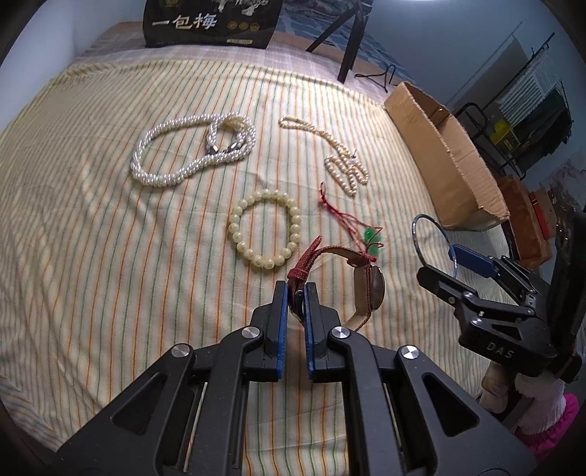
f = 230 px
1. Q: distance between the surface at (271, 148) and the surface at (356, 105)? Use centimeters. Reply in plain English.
The vector from the surface at (271, 148) to the surface at (356, 105) has a length of 18.6cm.
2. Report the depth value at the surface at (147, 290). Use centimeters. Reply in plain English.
The range from the camera to the surface at (147, 290) is 12.2cm.
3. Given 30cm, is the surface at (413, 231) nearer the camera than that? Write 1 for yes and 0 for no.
1
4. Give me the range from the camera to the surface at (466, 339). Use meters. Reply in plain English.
The distance between the lens and the surface at (466, 339) is 0.094m.
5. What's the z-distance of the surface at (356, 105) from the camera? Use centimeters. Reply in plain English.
The surface at (356, 105) lies at roughly 29.6cm from the camera.
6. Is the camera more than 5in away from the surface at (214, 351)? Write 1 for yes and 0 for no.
0
